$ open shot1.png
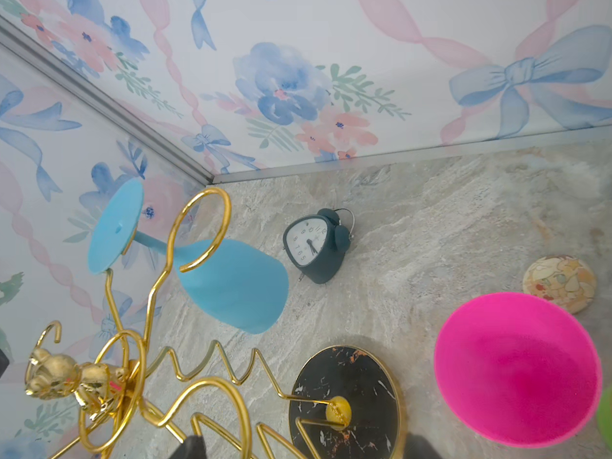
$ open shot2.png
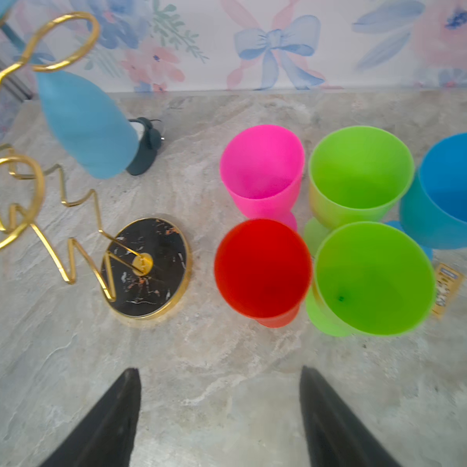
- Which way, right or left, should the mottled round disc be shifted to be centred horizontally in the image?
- Right.
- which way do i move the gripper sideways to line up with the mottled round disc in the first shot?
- Right.
